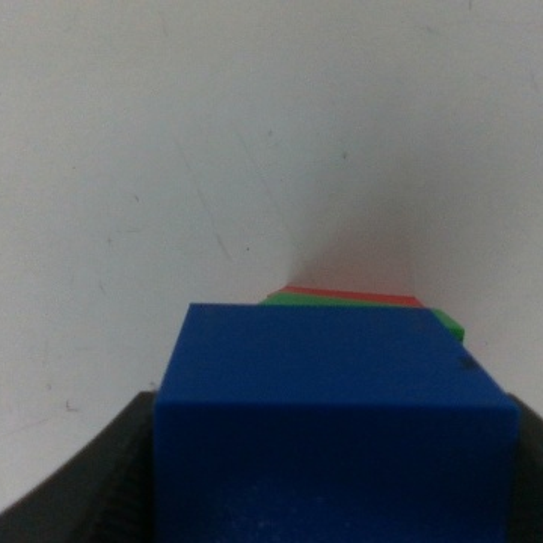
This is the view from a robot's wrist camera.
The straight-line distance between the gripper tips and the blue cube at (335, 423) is 0.010 meters.
